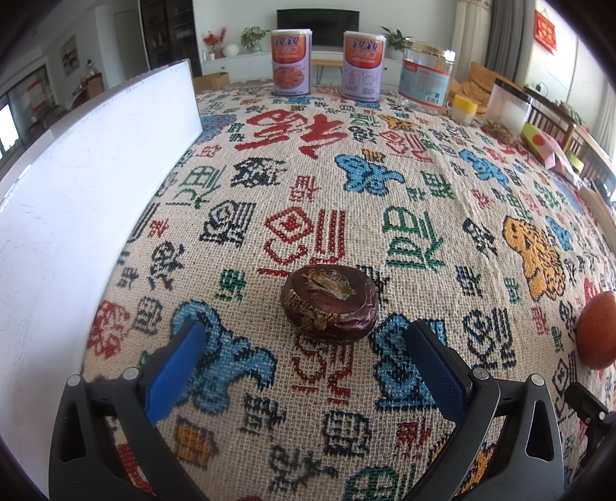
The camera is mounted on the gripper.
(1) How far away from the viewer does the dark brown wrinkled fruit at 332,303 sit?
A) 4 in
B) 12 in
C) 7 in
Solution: A
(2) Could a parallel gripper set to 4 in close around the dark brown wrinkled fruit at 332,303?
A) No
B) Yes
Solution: B
